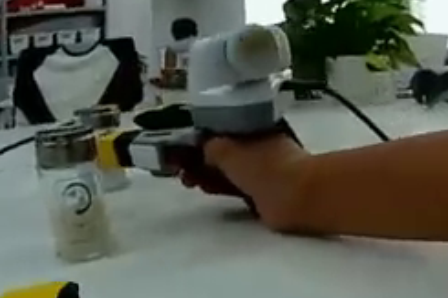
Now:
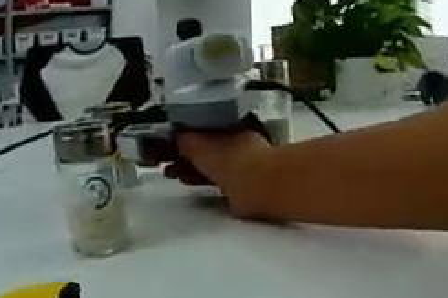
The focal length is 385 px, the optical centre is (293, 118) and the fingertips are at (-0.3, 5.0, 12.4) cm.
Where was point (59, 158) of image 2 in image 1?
[40, 163]
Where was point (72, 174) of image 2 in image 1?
[53, 180]
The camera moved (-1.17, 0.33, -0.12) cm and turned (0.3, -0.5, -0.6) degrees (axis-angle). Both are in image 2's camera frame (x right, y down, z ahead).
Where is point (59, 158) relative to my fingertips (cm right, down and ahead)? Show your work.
Same point in image 1: (40, 163)
Lens distortion: too large to triangulate
Depth by eye ≈ 21.3 cm
Right of the camera ≈ -15.0 cm
Down from the camera ≈ 2.5 cm
From the fingertips = (right, down, depth) - fingertips = (-15.0, 2.5, 21.3) - (-0.3, 5.0, 12.4) = (-14.7, -2.5, 8.9) cm
Between the fingers? no
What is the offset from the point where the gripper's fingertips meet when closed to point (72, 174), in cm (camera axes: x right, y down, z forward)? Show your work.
Same point in image 1: (53, 180)
Lens distortion: too large to triangulate
Depth by eye ≈ 21.3 cm
Right of the camera ≈ -14.0 cm
Down from the camera ≈ 3.5 cm
From the fingertips = (right, down, depth) - fingertips = (-14.0, 3.5, 21.3) - (-0.3, 5.0, 12.4) = (-13.7, -1.5, 8.9) cm
Between the fingers? no
